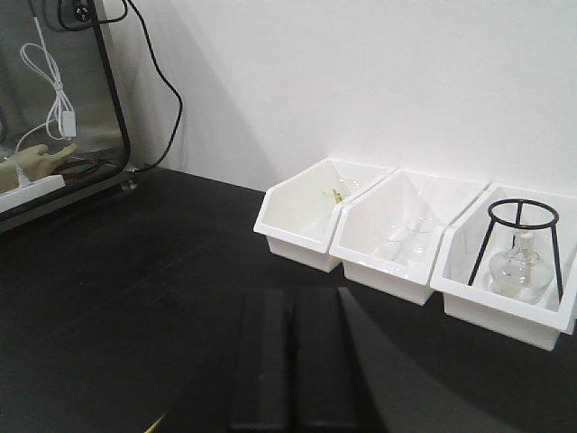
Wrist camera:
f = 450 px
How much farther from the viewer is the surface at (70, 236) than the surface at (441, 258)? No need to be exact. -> 38 cm farther.
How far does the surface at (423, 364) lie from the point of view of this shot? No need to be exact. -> Approximately 52 cm.
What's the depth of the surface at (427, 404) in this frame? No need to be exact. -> The camera is 7 cm from the surface at (427, 404).
